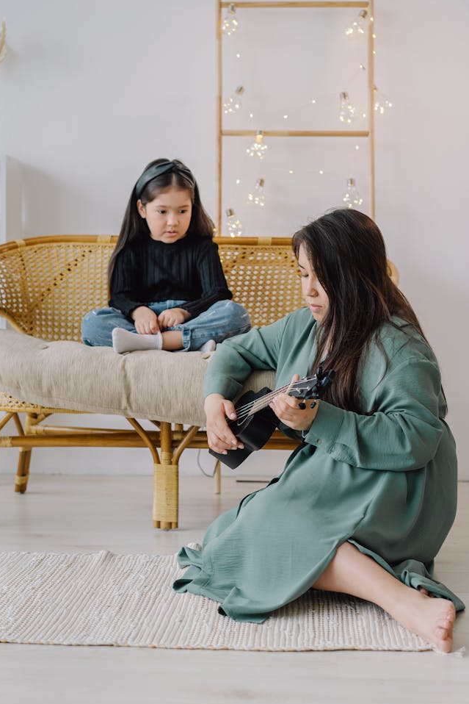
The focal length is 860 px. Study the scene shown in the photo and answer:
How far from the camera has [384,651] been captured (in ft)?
4.10

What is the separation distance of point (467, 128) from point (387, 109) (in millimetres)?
259

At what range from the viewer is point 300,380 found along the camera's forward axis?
1.46 meters

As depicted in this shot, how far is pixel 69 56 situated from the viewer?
2.74 m

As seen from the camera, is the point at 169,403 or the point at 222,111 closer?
the point at 169,403

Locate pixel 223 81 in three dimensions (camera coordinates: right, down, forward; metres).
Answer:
(-0.04, -0.86, 2.72)

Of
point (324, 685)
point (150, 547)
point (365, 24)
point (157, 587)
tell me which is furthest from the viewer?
point (365, 24)

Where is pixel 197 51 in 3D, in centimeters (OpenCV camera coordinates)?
(-12, -96, 273)

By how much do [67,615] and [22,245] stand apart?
4.47ft

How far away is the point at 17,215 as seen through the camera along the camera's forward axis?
2719 mm

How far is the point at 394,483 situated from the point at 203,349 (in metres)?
0.79

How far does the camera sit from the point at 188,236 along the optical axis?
240 centimetres

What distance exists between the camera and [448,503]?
1.51 meters

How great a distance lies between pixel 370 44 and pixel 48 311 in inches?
50.4

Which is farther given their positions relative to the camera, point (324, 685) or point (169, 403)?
point (169, 403)

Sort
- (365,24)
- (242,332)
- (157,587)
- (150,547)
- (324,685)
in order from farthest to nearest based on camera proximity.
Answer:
(365,24), (242,332), (150,547), (157,587), (324,685)

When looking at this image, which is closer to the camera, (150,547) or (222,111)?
(150,547)

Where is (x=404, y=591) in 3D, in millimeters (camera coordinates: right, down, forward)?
(265, 371, 1342)

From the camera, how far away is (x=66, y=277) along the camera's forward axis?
8.37 feet

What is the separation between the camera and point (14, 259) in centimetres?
247

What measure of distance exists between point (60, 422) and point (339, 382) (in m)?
1.54

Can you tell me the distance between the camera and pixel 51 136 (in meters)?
2.76

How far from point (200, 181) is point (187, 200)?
1.49ft
